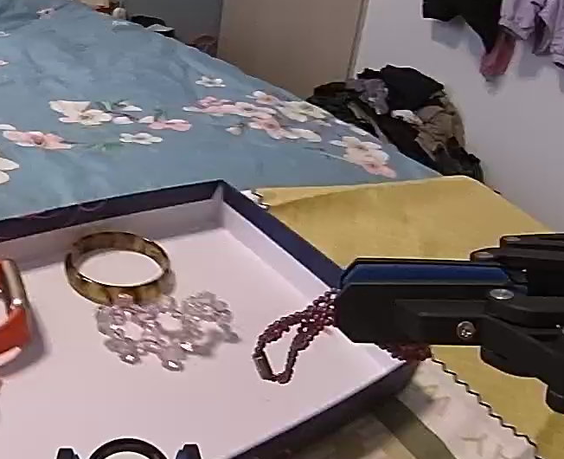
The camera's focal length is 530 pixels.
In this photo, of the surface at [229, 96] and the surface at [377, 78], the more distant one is the surface at [377, 78].
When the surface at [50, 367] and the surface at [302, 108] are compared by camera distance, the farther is the surface at [302, 108].
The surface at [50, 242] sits 0.29 m from the camera.
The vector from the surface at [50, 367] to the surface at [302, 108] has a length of 0.89 m.
